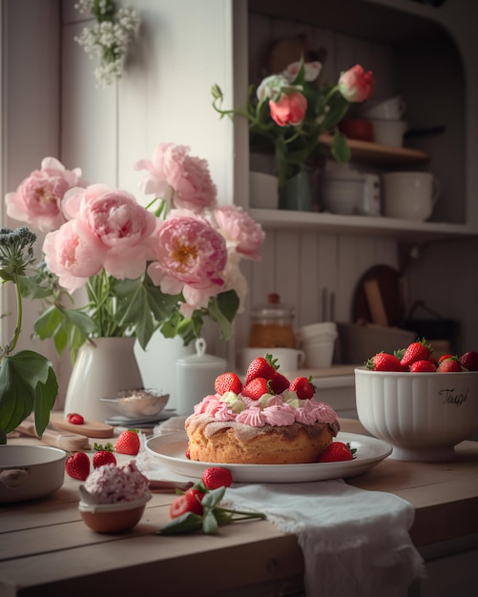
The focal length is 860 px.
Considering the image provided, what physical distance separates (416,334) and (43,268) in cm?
126

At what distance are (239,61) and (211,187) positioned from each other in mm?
399

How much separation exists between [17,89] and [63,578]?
68.6 inches

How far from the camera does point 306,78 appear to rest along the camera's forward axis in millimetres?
2252

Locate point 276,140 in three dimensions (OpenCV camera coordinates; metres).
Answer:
(0.10, -0.40, 2.21)

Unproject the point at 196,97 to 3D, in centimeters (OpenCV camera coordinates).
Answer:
(-10, -49, 210)

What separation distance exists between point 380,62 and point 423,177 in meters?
0.48

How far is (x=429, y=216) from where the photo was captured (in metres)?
2.67

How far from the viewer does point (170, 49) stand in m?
2.15

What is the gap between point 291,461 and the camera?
1.10 m

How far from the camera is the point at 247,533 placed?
876 millimetres

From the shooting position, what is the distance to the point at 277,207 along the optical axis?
7.28 ft

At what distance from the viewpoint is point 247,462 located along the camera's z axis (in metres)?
1.10

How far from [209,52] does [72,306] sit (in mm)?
751

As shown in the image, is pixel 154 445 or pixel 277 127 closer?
pixel 154 445

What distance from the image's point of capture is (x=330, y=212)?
2.43 metres

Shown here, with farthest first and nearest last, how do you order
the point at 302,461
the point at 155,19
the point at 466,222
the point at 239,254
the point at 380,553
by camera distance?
the point at 466,222, the point at 155,19, the point at 239,254, the point at 302,461, the point at 380,553

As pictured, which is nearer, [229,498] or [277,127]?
[229,498]

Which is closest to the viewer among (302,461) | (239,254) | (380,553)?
(380,553)

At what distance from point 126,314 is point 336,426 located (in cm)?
70

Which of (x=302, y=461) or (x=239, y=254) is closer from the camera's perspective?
(x=302, y=461)

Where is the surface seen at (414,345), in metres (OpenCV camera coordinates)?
(0.26, 0.07, 1.28)

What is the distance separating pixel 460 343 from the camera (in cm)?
271
